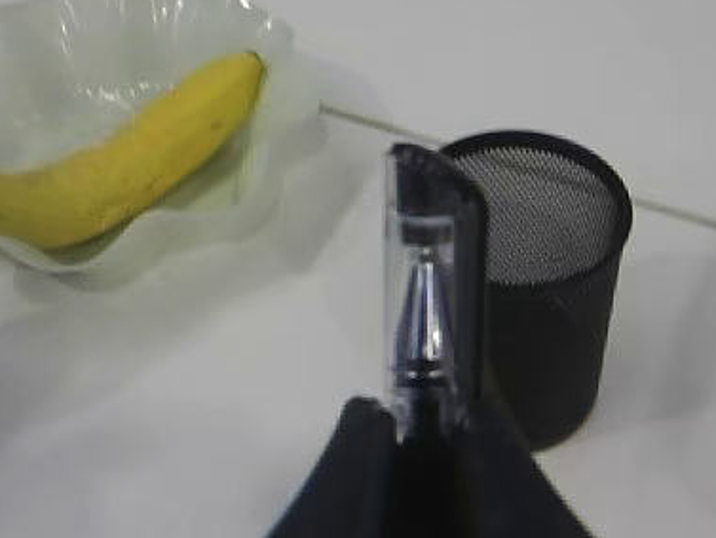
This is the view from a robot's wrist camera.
<question>Estimate how far from the lens point [122, 160] is.
(A) 47.5 centimetres
(B) 24.0 centimetres</question>
<answer>(A)</answer>
<question>Which one is closer up, the pen at [430, 297] or the holder at [547, 286]?
(A) the holder
(B) the pen</question>
<answer>(B)</answer>
<question>Okay, point [19, 402] versus point [464, 232]: which one's closer to the camera?
(A) point [19, 402]
(B) point [464, 232]</question>
<answer>(B)</answer>
<question>i need the depth for point [602, 189]
(A) 18.9 centimetres
(B) 64.1 centimetres
(C) 34.9 centimetres
(D) 10.3 centimetres</question>
<answer>(C)</answer>
